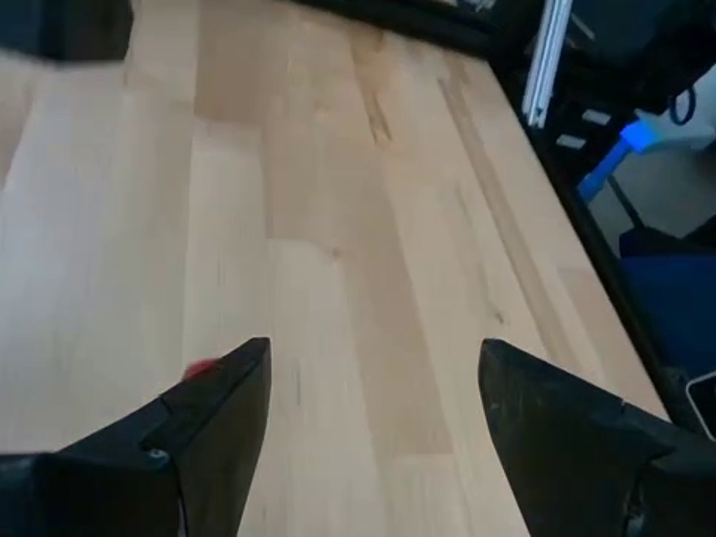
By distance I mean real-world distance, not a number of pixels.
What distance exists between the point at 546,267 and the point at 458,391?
0.503 feet

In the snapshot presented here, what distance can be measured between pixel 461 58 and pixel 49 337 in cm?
49.4

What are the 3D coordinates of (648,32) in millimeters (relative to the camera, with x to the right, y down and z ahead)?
(387, -316, 661)

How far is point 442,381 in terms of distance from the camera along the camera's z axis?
280mm

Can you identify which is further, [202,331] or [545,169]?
[545,169]

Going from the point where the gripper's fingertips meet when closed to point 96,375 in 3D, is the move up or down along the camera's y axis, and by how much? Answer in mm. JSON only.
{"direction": "down", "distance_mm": 27}

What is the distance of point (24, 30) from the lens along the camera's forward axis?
0.088 meters

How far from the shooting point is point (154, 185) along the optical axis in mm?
280

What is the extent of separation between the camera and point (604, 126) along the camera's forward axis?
2.183ft

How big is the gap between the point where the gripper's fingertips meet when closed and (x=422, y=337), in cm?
18.8

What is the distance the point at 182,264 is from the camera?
257 mm

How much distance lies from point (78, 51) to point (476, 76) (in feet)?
1.640

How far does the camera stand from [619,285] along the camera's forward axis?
1.318 ft

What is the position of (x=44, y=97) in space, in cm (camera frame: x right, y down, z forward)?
(-19.2, -10.5, 28.5)

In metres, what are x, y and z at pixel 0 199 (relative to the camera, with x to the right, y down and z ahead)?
(-0.183, -0.036, 0.237)

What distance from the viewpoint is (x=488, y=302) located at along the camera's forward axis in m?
0.333

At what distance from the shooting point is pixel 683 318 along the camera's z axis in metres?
0.561

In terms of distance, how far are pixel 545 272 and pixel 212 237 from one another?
250 millimetres

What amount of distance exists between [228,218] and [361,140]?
0.144 metres

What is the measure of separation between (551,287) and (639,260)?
33.2 centimetres

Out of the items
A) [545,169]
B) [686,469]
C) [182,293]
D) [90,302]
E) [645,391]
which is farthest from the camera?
[545,169]

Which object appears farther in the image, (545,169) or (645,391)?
(545,169)

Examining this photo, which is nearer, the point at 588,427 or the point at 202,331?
the point at 588,427

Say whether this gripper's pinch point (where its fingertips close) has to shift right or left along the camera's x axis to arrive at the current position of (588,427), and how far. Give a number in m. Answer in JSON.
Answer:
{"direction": "right", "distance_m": 0.027}

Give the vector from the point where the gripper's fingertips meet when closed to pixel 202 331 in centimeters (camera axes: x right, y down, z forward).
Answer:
(-8.4, 1.2, 12.9)

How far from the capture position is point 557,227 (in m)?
0.421

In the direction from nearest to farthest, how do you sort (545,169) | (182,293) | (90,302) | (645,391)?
(90,302) < (182,293) < (645,391) < (545,169)
